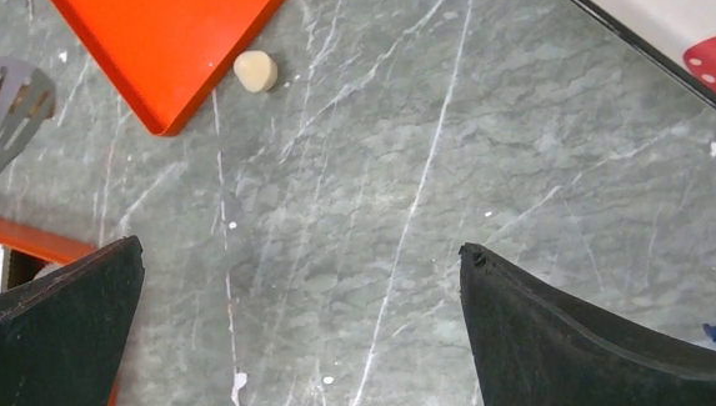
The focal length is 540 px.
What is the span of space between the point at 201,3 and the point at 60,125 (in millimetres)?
200

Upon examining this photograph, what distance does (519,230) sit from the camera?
35.8cm

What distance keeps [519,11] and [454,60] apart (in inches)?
1.97

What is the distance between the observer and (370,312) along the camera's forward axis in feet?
1.305

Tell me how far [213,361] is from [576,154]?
32.3cm

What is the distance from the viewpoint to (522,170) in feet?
1.169

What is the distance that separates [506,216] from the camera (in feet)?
1.184

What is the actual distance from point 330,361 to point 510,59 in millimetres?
250

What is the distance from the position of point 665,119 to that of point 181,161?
0.357 metres

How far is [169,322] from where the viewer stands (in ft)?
1.538

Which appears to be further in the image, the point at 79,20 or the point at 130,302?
the point at 79,20

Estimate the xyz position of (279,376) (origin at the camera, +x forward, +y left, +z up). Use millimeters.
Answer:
(428, 63, -137)

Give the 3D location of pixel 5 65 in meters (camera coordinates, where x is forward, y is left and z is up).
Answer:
(0.303, 0.210, 0.082)

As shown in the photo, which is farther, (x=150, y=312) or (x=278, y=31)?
(x=150, y=312)

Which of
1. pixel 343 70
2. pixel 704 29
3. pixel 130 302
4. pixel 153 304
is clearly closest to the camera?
pixel 130 302

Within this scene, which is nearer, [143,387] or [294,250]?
[294,250]

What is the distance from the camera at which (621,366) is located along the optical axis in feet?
0.239

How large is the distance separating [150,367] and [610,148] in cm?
40.9

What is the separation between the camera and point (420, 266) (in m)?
0.383

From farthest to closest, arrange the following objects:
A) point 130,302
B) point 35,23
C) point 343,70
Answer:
point 35,23, point 343,70, point 130,302

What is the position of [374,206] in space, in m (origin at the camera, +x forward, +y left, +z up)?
(0.394, -0.011, -0.002)

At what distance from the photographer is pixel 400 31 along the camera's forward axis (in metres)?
0.383

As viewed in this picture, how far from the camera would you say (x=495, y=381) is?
121 millimetres
